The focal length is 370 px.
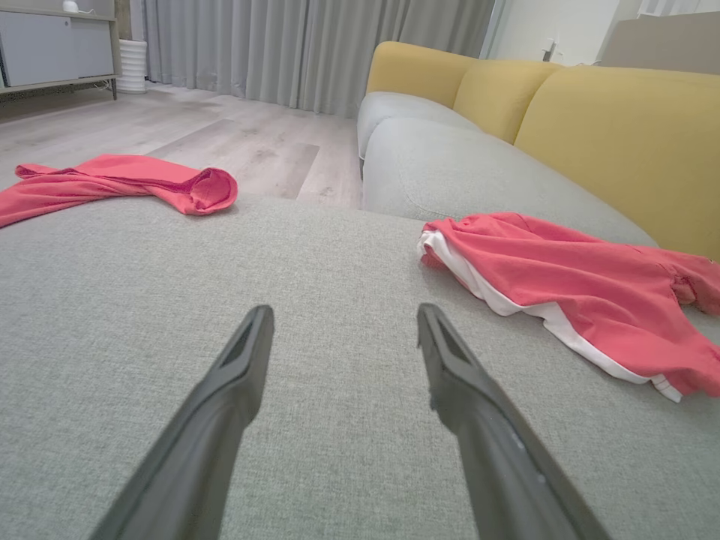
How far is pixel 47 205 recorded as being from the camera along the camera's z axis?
14.04 inches

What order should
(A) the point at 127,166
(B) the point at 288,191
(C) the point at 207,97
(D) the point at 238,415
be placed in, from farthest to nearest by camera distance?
(C) the point at 207,97 → (B) the point at 288,191 → (A) the point at 127,166 → (D) the point at 238,415

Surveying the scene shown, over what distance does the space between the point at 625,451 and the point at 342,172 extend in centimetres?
183.4

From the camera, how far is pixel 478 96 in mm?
2173

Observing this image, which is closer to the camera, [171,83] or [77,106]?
[77,106]

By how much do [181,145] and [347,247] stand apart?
1.831 m

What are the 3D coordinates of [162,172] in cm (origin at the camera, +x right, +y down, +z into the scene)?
(-23.0, -11.4, 42.1)

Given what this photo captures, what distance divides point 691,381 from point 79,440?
37.0cm

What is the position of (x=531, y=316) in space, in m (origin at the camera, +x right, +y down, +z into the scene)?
(0.142, 0.039, 0.309)

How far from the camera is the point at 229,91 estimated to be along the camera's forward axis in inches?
135.68

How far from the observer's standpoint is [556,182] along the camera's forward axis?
934mm

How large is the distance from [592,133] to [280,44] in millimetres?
3022

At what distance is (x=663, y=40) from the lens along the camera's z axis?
51.60 inches

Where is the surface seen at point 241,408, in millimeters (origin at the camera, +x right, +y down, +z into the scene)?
(-26, 30, 77)

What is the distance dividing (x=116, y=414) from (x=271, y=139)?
231.0 centimetres

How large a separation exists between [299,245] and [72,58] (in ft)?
8.313

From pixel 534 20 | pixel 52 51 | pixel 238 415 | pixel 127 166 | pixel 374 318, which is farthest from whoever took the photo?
pixel 534 20

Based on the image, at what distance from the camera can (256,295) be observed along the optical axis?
0.895 ft

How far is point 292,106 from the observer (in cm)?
350.9

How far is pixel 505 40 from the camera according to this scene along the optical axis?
2758 mm

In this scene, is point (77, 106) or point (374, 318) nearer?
point (374, 318)

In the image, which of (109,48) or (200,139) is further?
(109,48)

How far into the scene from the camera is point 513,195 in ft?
2.439
